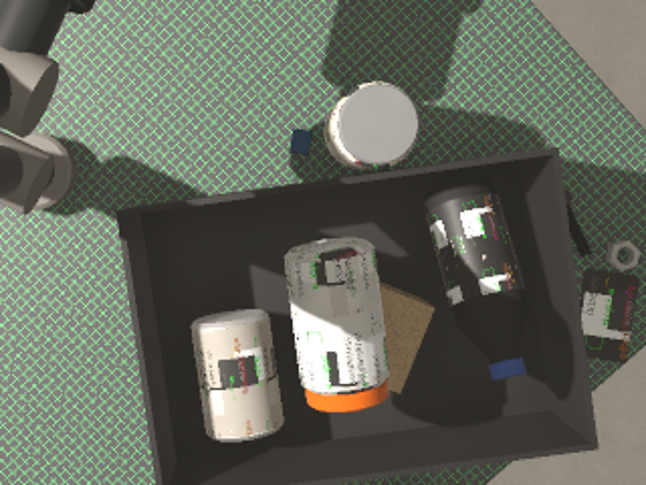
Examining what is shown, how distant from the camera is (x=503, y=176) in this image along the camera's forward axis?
0.94 meters

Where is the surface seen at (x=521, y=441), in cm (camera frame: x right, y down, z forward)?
(17.5, 17.6, 87.0)

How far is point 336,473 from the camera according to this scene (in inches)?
33.08

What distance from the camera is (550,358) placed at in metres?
0.93

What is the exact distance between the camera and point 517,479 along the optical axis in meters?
1.61

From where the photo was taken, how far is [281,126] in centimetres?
92.4

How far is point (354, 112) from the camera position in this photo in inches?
31.00

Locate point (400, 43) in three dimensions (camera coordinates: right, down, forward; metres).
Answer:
(0.075, -0.193, 0.926)

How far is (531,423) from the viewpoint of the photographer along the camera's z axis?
3.023 ft

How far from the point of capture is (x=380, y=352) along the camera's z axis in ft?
2.65
